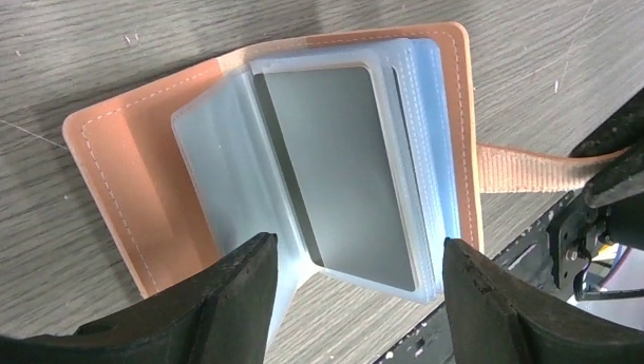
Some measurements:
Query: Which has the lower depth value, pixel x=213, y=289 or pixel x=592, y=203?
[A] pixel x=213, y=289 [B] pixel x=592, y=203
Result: A
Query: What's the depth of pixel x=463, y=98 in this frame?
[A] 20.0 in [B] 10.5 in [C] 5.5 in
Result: C
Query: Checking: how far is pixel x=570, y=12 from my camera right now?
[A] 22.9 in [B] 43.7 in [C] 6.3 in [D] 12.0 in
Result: D
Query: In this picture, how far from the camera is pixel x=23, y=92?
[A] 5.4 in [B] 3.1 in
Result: A
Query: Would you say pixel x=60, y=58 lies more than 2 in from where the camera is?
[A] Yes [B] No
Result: A
